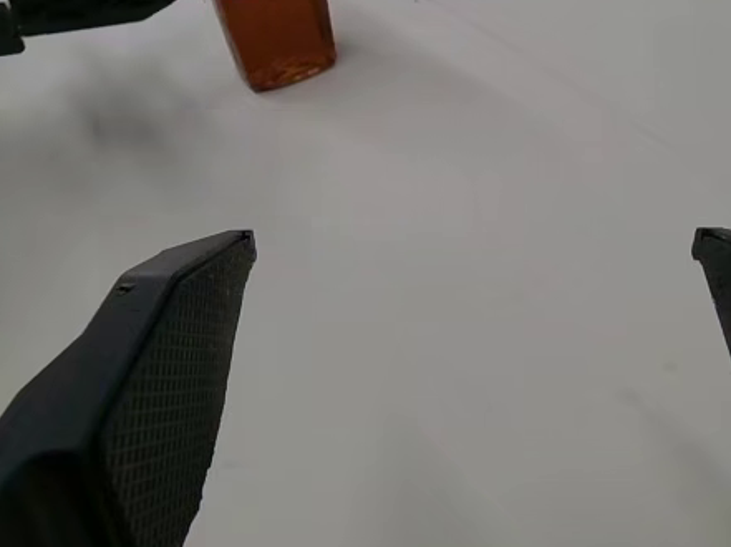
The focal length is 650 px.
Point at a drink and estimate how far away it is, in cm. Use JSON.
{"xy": [275, 19], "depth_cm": 32.9}
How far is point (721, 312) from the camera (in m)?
0.096
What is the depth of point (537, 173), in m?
0.285
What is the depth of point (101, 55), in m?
0.402
